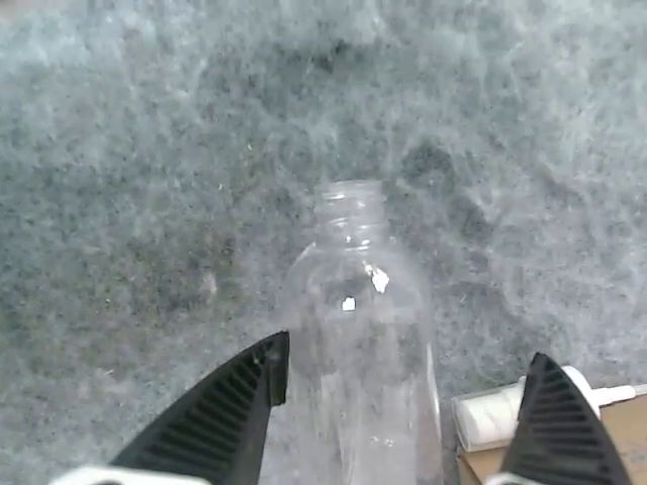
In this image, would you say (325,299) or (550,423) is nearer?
(550,423)

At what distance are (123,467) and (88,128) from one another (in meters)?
0.095

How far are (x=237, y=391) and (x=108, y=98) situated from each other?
9.0 centimetres

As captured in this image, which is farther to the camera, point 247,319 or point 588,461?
point 247,319

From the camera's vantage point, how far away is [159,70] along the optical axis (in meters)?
0.131

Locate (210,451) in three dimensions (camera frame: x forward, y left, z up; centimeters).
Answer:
(8.6, 2.0, -3.9)

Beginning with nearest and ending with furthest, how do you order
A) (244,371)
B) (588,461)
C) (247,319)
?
(588,461), (244,371), (247,319)

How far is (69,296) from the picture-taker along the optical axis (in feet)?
0.472

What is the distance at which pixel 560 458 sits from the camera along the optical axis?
80mm

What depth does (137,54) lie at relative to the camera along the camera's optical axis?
0.129 meters

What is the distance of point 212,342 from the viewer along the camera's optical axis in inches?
6.09

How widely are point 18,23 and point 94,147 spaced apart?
3.6cm

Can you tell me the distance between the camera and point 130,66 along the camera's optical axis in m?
0.130

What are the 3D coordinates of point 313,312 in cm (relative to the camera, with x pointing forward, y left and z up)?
(14.4, 0.2, -2.3)

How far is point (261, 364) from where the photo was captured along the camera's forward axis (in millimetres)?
112

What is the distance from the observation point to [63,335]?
0.147 metres
